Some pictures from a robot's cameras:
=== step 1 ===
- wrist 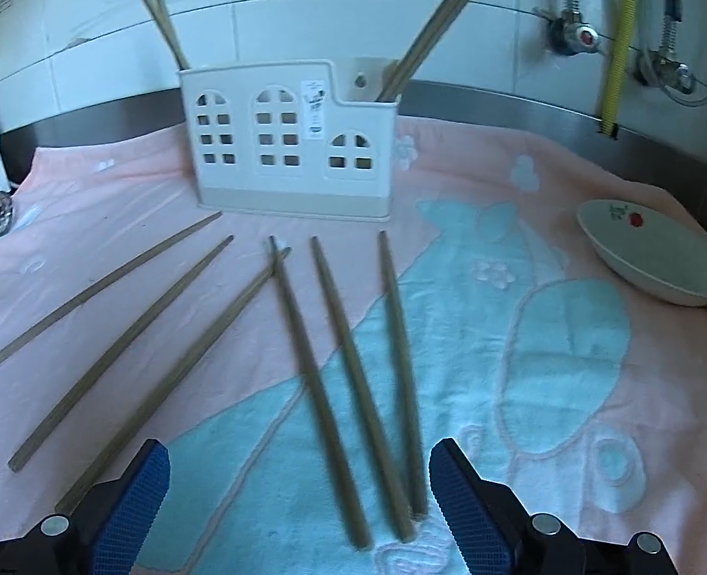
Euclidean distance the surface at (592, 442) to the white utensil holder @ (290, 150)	304 mm
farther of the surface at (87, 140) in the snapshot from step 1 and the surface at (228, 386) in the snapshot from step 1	the surface at (87, 140) in the snapshot from step 1
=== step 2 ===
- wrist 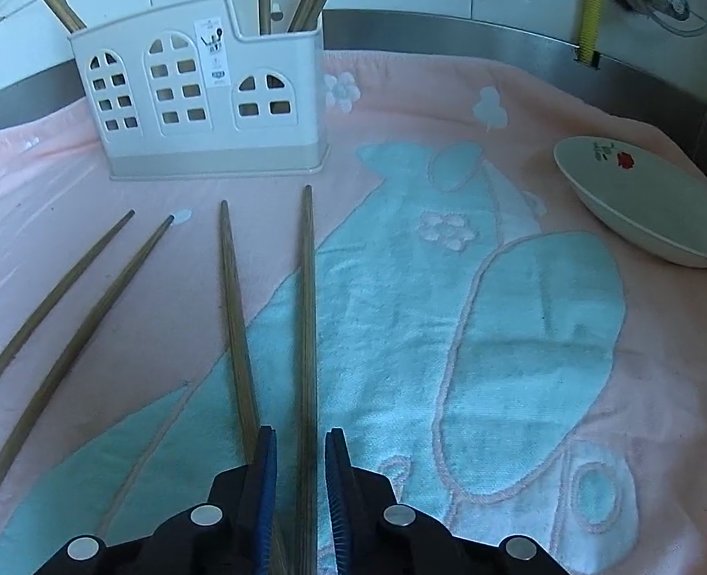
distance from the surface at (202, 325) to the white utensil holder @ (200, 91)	175 mm
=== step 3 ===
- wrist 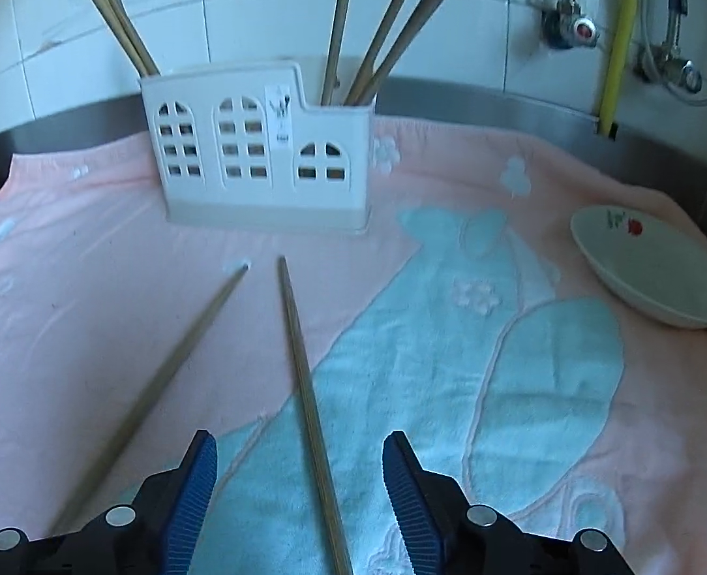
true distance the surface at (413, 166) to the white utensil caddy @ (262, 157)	179 mm
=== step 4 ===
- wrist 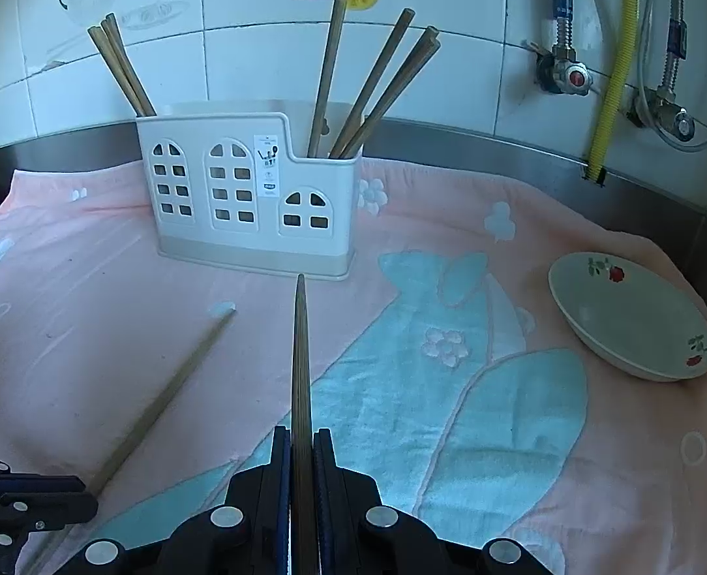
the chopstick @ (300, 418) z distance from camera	125 mm
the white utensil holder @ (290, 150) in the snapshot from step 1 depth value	326 mm
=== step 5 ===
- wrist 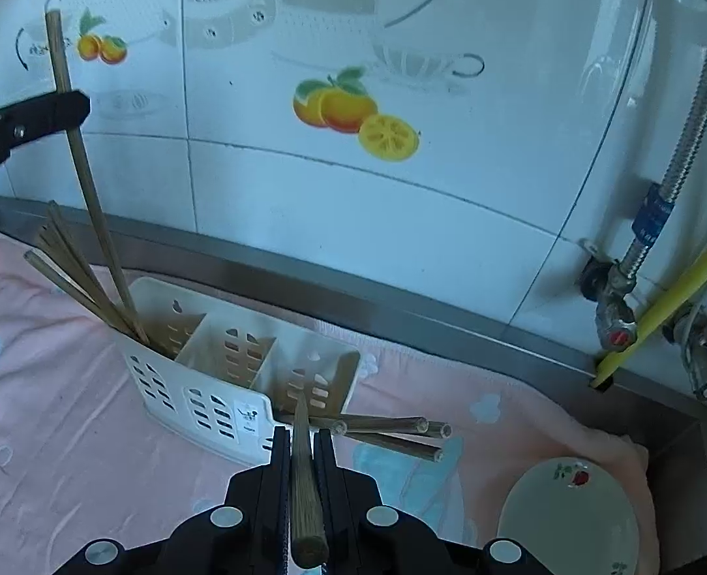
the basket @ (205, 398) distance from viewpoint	272 mm
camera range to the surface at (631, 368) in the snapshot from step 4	251 mm
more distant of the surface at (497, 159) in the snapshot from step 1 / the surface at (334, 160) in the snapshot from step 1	the surface at (497, 159) in the snapshot from step 1
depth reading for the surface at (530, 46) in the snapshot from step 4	339 mm
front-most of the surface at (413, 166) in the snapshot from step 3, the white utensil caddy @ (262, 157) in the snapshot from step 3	the white utensil caddy @ (262, 157) in the snapshot from step 3
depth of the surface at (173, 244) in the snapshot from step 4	357 mm
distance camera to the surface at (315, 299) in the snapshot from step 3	260 mm
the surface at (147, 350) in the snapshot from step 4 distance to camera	256 mm
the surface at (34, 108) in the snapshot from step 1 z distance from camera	474 mm
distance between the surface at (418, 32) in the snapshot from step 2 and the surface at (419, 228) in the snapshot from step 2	226 mm
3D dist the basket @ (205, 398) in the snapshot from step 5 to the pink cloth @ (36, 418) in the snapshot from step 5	239 mm
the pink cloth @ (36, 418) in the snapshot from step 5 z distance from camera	314 mm
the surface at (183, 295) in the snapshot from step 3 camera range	259 mm
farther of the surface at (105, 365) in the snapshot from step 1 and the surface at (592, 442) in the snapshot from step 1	the surface at (105, 365) in the snapshot from step 1
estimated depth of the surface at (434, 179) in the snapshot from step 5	304 mm
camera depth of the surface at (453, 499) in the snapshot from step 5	349 mm
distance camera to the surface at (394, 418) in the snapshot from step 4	228 mm
